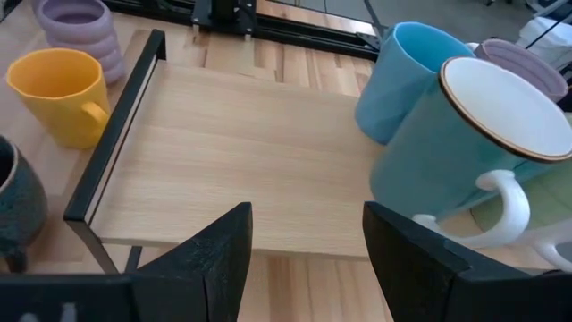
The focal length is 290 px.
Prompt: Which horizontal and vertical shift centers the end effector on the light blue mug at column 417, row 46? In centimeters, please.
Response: right 12.2 cm and up 6.4 cm

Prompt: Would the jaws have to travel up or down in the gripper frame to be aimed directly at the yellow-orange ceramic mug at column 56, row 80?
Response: up

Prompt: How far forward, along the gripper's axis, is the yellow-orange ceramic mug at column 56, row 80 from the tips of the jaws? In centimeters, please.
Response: 27.0 cm

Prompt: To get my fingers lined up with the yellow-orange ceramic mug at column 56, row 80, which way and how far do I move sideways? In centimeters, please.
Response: left 29.1 cm

